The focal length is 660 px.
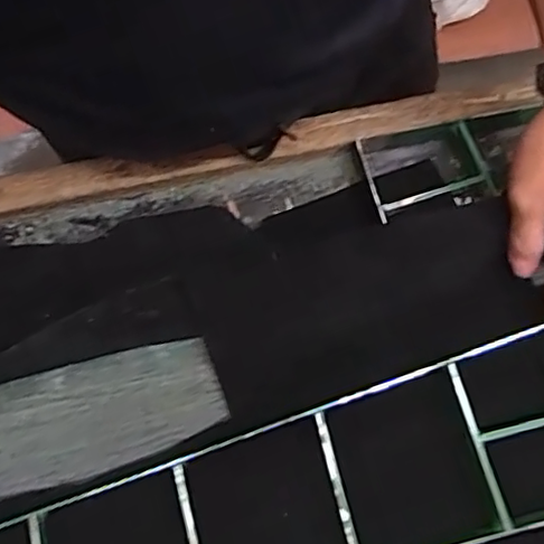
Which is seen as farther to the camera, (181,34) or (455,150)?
(455,150)

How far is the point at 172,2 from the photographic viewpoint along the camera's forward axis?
0.810ft

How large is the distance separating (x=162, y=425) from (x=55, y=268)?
133 millimetres

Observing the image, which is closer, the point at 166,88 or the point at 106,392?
the point at 166,88

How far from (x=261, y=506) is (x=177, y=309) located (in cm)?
12.8

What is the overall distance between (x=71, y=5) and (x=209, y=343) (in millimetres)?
263

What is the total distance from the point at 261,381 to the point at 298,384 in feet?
0.077

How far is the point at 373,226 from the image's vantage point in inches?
18.39

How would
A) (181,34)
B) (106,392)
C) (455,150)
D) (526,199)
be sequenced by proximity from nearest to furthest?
(181,34), (526,199), (106,392), (455,150)

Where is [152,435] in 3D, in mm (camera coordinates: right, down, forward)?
(-79, 103, 459)

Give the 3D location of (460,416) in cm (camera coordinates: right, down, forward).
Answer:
(11.5, 8.5, 42.7)

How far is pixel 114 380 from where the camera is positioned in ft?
1.500

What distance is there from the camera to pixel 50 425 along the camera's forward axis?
17.72 inches

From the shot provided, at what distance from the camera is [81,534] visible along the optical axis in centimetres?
42.1

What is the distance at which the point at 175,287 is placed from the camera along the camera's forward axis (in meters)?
0.442

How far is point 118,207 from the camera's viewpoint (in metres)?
0.505

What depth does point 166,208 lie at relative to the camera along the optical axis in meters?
0.502

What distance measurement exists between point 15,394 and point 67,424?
0.133 feet

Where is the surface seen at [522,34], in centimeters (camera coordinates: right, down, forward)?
(60.1, -57.3, 150.8)

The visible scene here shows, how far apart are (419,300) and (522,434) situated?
0.322 ft

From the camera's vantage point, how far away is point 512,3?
1494mm

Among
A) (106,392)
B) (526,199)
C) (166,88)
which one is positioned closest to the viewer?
(166,88)

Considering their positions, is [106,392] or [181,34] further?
[106,392]
